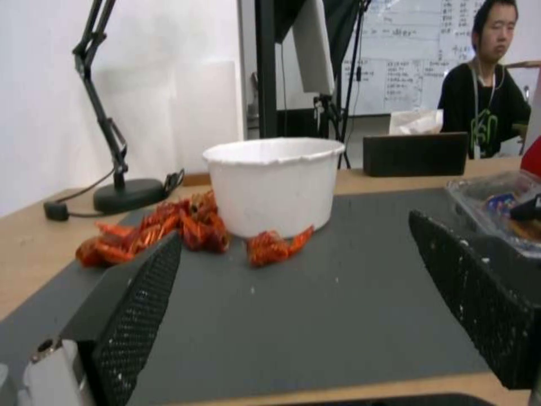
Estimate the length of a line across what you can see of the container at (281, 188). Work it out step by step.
Real size ≈ 17.6 cm
Edge pixels: (213, 188), (333, 188)
Size in the image = 333 - 213 = 120 px
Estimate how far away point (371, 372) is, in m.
0.20
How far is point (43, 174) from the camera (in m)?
0.73
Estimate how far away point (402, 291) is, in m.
0.27
